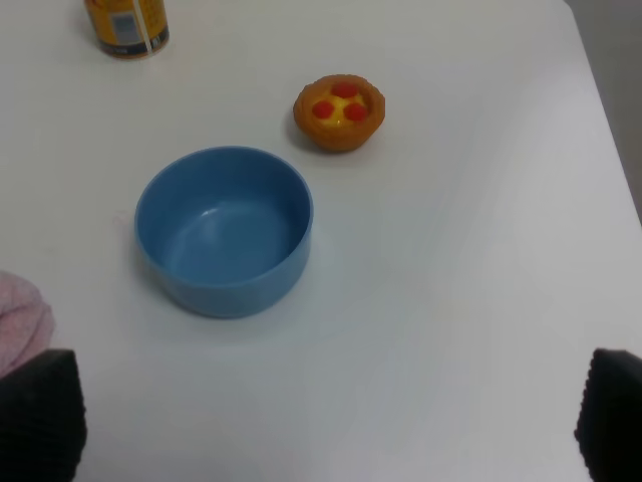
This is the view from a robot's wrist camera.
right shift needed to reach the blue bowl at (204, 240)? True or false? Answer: False
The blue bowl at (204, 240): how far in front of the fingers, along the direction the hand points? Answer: Approx. 11.8 in
